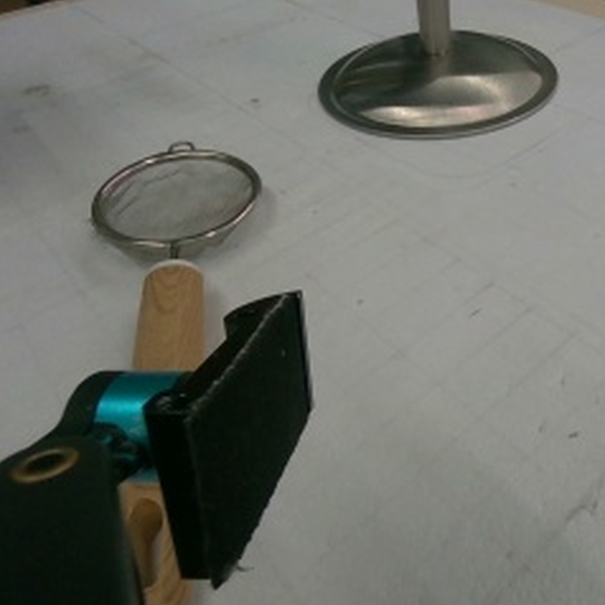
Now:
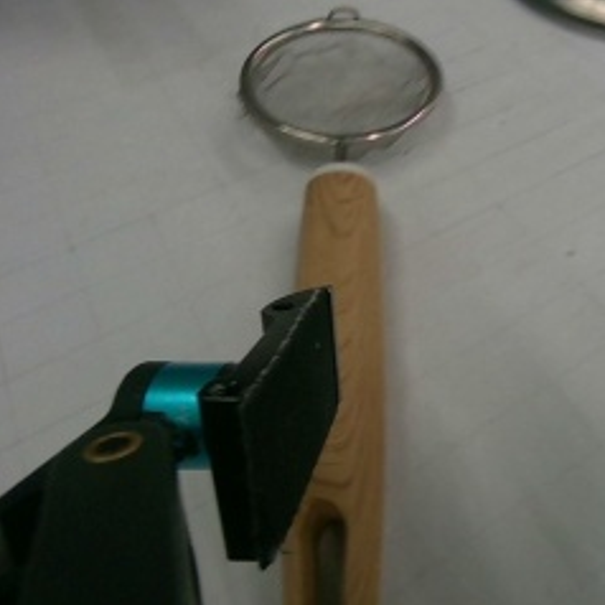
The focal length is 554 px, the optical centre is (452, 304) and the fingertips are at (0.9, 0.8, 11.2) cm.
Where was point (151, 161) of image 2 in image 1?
[20, 282]
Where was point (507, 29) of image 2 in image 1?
[322, 140]
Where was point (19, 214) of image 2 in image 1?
out of view
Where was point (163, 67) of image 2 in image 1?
[35, 204]
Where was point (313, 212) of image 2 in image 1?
[147, 298]
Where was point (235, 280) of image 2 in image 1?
[91, 363]
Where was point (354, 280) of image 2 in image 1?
[176, 343]
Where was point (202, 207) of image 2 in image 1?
[64, 311]
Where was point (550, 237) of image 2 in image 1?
[345, 292]
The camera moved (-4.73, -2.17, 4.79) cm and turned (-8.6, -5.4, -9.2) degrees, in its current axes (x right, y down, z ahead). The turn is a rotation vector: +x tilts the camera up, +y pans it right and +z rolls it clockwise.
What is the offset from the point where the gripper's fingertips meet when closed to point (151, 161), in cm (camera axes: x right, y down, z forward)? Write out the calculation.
Same point in image 1: (20, 282)
Lens distortion: too large to triangulate
Depth by eye ≈ 19.2 cm
Right of the camera ≈ -10.6 cm
Down from the camera ≈ -5.0 cm
From the fingertips = (right, down, depth) - fingertips = (-10.6, -5.0, 19.2) - (0.9, 0.8, 11.2) = (-11.5, -5.8, 8.0) cm
Is that point where the fingertips would close? no
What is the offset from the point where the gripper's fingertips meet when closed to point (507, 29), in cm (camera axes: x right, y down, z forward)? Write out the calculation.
Same point in image 1: (322, 140)
Lens distortion: small
Corrected for the turn = (322, 140) rotated by (8.6, 5.4, 9.2) degrees = (406, 33)
Disparity in x = 406 - 507 = -101 px
Pixels from centre = 406 - 452 = -46 px
Depth = (focal length × move right - pixels from centre × move ahead) / disparity = (554 × (-4.73) - (-46) × 4.79) / (-101) = (-2620.42 - (-220.34)) / (-101) = -2400.08 / (-101) = 23.8 cm
Right of the camera = (x - centre x) × depth / focal length = (507 - 452) × 23.8 / 554 = 2.4 cm
Down from the camera = (y - centre y) × depth / focal length = (29 - 304) × 23.8 / 554 = -11.8 cm
From the fingertips = (right, down, depth) - fingertips = (2.4, -11.8, 23.8) - (0.9, 0.8, 11.2) = (1.5, -12.6, 12.6) cm
Is that point where the fingertips would close? no
